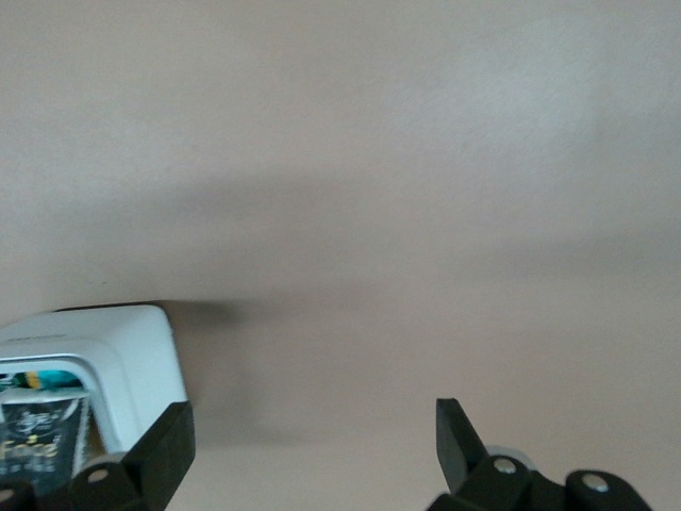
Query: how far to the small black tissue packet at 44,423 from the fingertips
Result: 9.5in
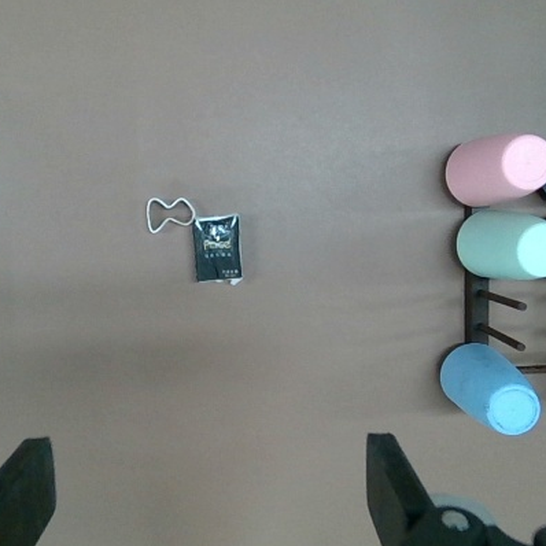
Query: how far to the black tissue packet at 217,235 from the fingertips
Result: 17.4in
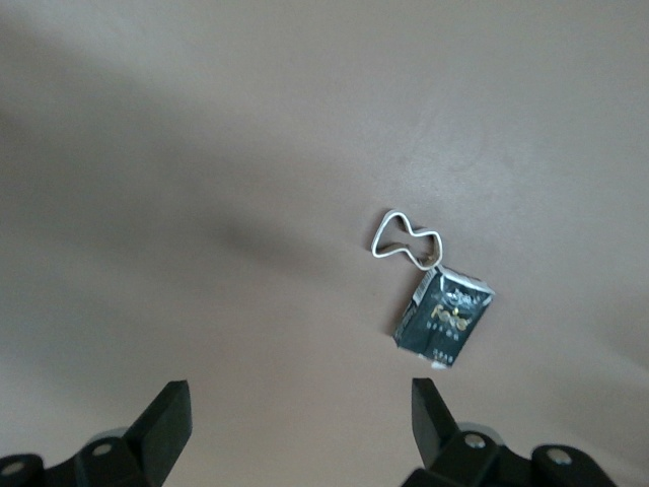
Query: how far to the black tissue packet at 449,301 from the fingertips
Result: 7.0in
